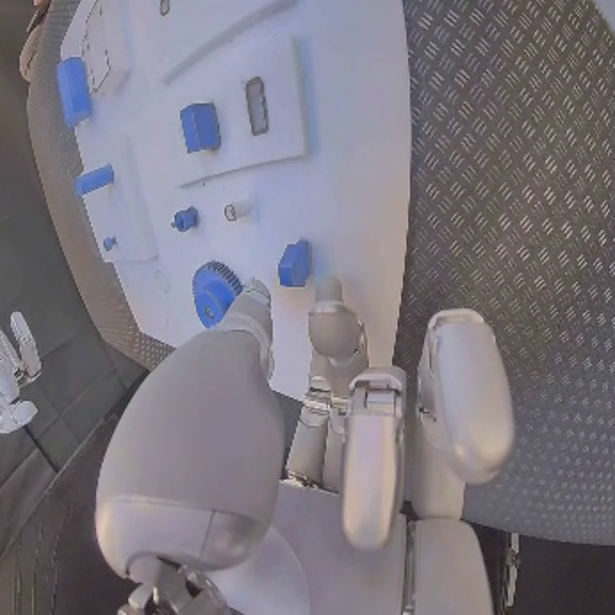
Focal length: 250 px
How far does the camera sit from the spot at pixel (309, 106)?
Answer:
11.0cm.
Estimate the distance that separates the spot at pixel (318, 223) and the spot at pixel (93, 118).
Answer:
27.6cm.
depth of the spot at pixel (353, 93)
Answer:
9.9cm.
